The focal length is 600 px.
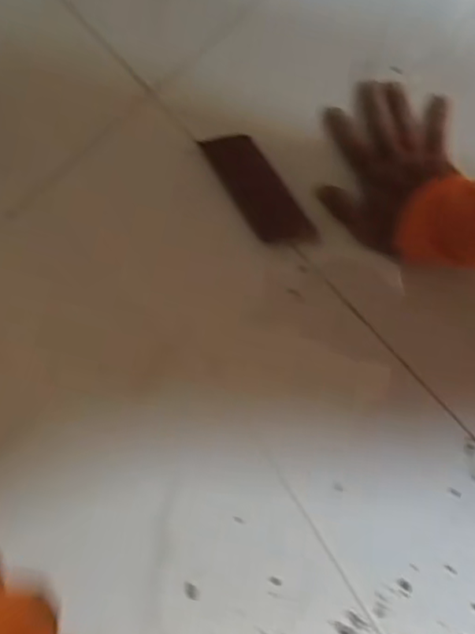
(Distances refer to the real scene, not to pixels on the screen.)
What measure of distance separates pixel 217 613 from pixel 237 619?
0.017 meters

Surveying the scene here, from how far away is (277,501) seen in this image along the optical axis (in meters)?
0.552

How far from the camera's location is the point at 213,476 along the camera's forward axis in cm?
55.6

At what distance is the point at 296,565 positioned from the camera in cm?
55.0

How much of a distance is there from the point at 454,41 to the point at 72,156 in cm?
40.6

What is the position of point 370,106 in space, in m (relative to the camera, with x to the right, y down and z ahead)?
(0.125, -0.200, 0.534)

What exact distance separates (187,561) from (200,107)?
413 mm

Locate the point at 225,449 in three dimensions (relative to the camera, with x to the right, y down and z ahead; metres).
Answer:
(-0.010, 0.113, 0.565)

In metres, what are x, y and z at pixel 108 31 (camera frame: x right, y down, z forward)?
(-0.137, -0.307, 0.599)

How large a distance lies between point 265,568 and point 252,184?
1.105 feet

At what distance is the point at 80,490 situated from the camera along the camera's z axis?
555mm

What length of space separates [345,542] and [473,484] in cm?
12.3

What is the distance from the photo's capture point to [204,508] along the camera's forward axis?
0.556 meters

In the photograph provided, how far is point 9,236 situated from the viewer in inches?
23.55

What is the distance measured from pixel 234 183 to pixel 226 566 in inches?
13.29

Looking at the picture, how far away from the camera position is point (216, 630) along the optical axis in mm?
557

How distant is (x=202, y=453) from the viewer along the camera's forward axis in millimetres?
564

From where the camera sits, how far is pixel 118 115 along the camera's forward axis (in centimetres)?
56.1
